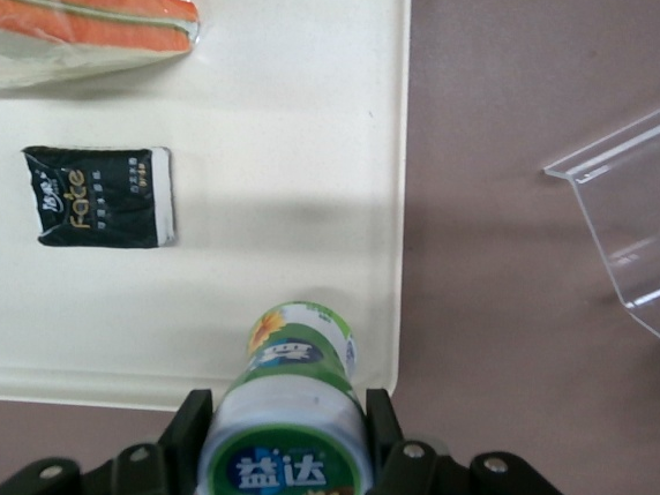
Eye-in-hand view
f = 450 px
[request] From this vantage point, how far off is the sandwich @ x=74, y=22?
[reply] Roughly 0.174 meters.
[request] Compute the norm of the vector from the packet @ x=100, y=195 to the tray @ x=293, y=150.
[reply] Roughly 0.105 meters.
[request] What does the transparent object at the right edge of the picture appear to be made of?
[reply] Clear plastic
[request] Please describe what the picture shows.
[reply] A black gripper is at a green and white container with Chinese lettering, beside a white tray holding a small black packet and a wrapped orange and white item, with a clear plastic object to the right.
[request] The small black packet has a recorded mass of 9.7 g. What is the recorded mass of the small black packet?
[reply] The recorded mass of the small black packet is 9.7 g.
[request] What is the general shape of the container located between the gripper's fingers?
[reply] Cylindrical
